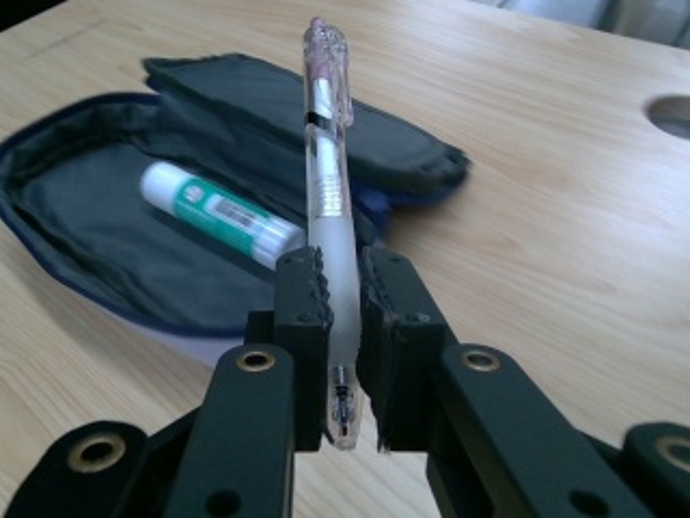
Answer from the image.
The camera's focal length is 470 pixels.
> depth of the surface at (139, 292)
Roughly 22.6 cm from the viewpoint.
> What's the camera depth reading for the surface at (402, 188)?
Close to 22.4 cm.
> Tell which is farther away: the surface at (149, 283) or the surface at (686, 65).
The surface at (686, 65), by depth.
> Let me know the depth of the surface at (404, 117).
Roughly 32.9 cm.
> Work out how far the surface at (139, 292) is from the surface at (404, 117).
Around 21.0 cm.
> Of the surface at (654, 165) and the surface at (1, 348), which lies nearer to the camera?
The surface at (1, 348), I think.
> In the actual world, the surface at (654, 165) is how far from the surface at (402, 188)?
It's about 17.4 cm.
